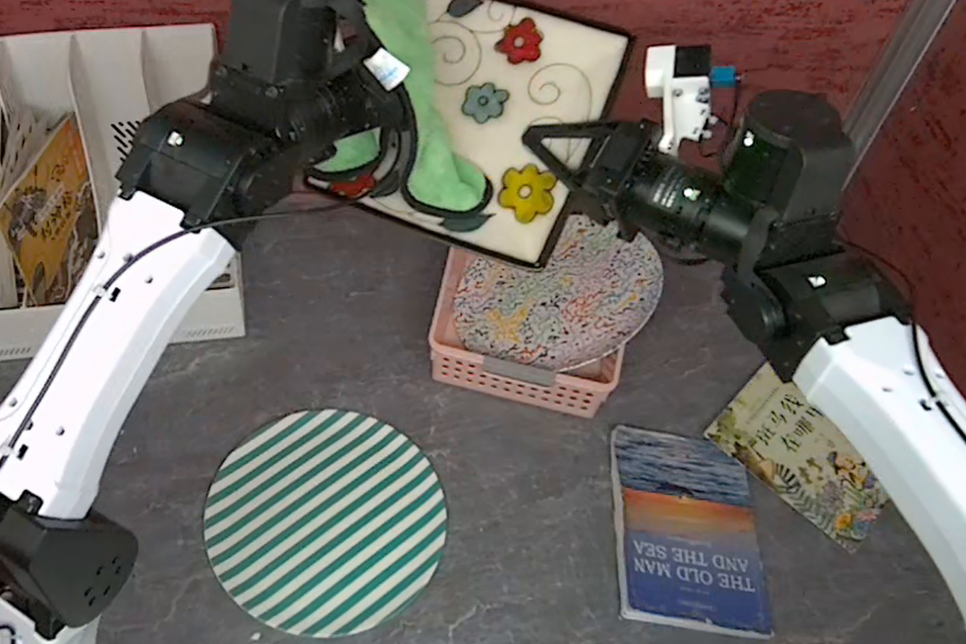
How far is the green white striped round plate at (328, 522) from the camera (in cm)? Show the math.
Opposite edges: (244, 439), (411, 606)
Real size ≈ 25.3 cm
Apparent size = sqrt((411 - 244)^2 + (606 - 439)^2) = 236 px
Focal length ≈ 880 px
Depth = focal length * real size / apparent size = 880 * 25.3 / 236 = 94.3 cm
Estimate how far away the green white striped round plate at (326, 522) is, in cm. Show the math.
Opposite edges: (243, 606), (410, 439)
Real size ≈ 24.9 cm
Apparent size = sqrt((410 - 243)^2 + (606 - 439)^2) = 236 px
Depth = focal length * real size / apparent size = 880 * 24.9 / 236 = 92.8 cm
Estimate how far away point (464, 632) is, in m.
0.86
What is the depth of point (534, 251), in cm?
67.0
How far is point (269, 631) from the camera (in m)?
0.86
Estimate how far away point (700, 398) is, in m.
1.03
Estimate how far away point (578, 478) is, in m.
0.97
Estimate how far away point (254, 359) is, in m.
1.07
